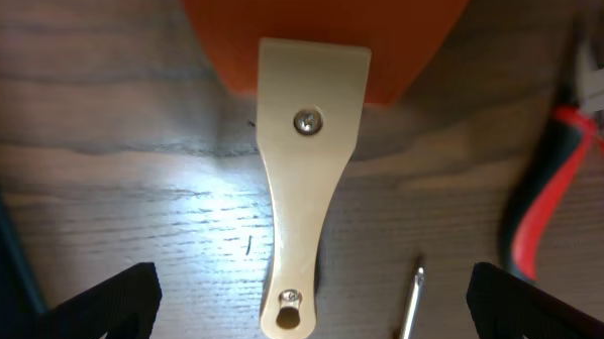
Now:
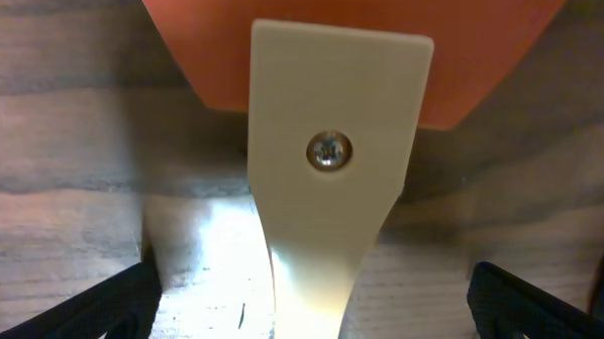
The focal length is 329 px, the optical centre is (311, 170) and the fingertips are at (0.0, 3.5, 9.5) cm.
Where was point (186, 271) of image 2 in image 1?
[209, 211]
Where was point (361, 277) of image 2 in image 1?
[333, 214]
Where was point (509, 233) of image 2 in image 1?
[438, 182]
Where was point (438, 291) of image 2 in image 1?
[389, 225]
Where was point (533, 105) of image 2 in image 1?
[447, 92]
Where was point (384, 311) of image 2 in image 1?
[351, 241]
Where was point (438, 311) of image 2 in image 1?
[390, 242]
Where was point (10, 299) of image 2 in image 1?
[82, 232]
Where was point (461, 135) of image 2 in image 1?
[398, 114]
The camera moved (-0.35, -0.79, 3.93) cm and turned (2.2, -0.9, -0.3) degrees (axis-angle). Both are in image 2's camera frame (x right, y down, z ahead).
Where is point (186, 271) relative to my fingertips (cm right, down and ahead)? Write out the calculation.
Match in image 1: (209, 211)
Lens distortion: small
Corrected for the turn = (209, 211) rotated by (-2.2, 0.9, 0.3) degrees = (214, 223)
Disparity in y = 223 - 271 = -48 px
Pixels from centre = 223 - 170 = 53 px
Depth = (focal length * move down - pixels from centre * move ahead) / disparity = (329 * (-0.79) - 53 * 3.93) / (-48) = (-259.91 - 208.29) / (-48) = -468.2 / (-48) = 9.8 cm
Right of the camera = (x - centre x) * depth / focal length = (186 - 311) * 9.8 / 329 = -3.7 cm
Down from the camera = (y - centre y) * depth / focal length = (271 - 170) * 9.8 / 329 = 3.0 cm
Offset = (right, down, depth) - fingertips = (-3.7, 3.0, 9.8) - (0.0, 3.5, 9.5) = (-3.7, -0.5, 0.3) cm
If I closed now, would that point be between the fingertips? maybe
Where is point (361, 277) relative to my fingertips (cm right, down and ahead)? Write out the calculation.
Match in image 1: (333, 214)
Lens distortion: small
Corrected for the turn = (333, 214) rotated by (-2.2, 0.9, 0.3) degrees = (338, 227)
Disparity in y = 227 - 277 = -50 px
Pixels from centre = 227 - 170 = 57 px
Depth = (focal length * move down - pixels from centre * move ahead) / disparity = (329 * (-0.79) - 57 * 3.93) / (-50) = (-259.91 - 224.01) / (-50) = -483.92 / (-50) = 9.7 cm
Right of the camera = (x - centre x) * depth / focal length = (361 - 311) * 9.7 / 329 = 1.5 cm
Down from the camera = (y - centre y) * depth / focal length = (277 - 170) * 9.7 / 329 = 3.2 cm
Offset = (right, down, depth) - fingertips = (1.5, 3.2, 9.7) - (0.0, 3.5, 9.5) = (1.5, -0.3, 0.2) cm
If I closed now, would that point be between the fingertips? yes
